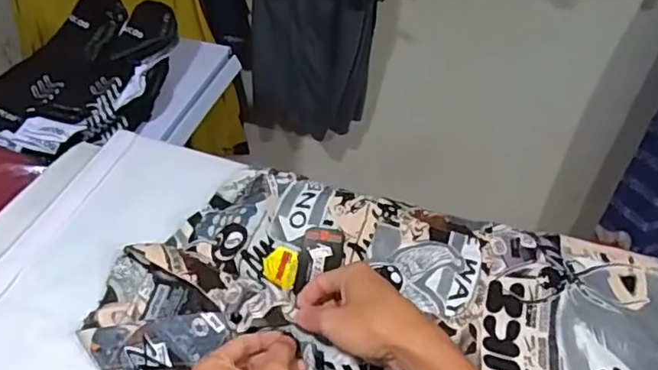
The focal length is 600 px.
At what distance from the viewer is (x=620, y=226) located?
1.52 m

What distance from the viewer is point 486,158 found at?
1.71m

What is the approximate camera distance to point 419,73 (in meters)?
1.66

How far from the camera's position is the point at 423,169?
1756 millimetres

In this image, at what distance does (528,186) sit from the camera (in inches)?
67.41

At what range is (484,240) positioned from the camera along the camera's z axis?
0.66m

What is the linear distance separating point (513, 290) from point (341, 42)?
905mm

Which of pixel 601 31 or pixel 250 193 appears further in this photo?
pixel 601 31

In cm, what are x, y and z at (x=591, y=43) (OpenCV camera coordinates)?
(68.1, -37.0, 156.3)

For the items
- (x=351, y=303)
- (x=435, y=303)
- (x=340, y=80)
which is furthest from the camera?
(x=340, y=80)

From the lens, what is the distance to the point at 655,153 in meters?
1.43

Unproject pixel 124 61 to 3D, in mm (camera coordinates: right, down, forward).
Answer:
(-311, -188, 900)

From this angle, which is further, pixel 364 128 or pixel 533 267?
pixel 364 128

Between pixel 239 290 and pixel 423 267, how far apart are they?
0.19m

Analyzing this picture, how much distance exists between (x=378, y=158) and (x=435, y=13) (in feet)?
1.46

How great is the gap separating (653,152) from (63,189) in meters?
1.32

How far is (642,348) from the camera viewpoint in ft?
1.87

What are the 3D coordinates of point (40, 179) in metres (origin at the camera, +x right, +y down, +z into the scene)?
(-0.342, -0.007, 0.703)

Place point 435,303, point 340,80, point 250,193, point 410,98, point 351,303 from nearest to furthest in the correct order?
point 351,303 < point 435,303 < point 250,193 < point 340,80 < point 410,98

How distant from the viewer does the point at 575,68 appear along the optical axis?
62.89 inches

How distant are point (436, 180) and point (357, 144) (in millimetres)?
254

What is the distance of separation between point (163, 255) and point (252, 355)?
14.4 cm
